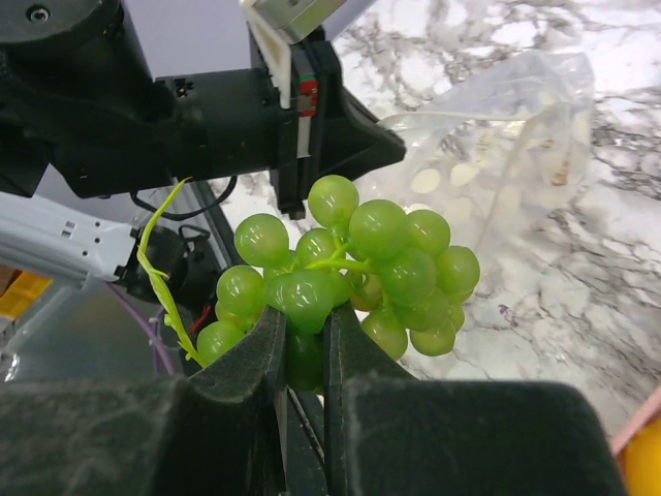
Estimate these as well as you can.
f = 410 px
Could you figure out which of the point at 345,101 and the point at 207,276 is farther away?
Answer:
point at 207,276
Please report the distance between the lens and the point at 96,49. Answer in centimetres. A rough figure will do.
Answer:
14
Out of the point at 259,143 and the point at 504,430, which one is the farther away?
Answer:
point at 259,143
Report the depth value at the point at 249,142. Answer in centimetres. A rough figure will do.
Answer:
21
